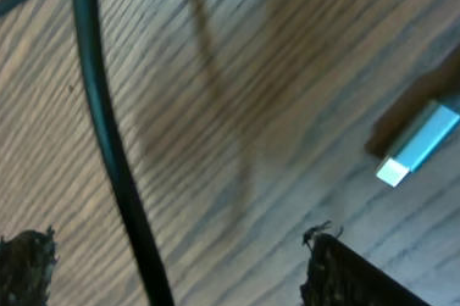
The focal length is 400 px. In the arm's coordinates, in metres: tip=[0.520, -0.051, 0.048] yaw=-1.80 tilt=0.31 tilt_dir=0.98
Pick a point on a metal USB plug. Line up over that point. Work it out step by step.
Metal USB plug: pixel (441, 116)
Spot straight below the gripper: (226, 162)
Offset right in the picture: about 0.062 m
Offset up in the picture: about 0.027 m
Picture right, in the arm's axes = (cos(yaw), sin(yaw)) = (cos(-1.80), sin(-1.80)) = (-0.227, -0.974)
Picture up, in the arm's axes = (-sin(yaw), cos(yaw)) = (0.974, -0.227)
Move = offset right * picture right + offset up * picture up = 0.062 * (-0.227, -0.974) + 0.027 * (0.974, -0.227) = (0.012, -0.067) m
Goal = tip + move = (0.520, -0.051) + (0.012, -0.067) = (0.532, -0.118) m
Distance to move = sqrt(0.012^2 + (-0.067)^2) = 0.068 m
Lined up before the move (within 0.02 m)? 0.068 >= 0.02, so no
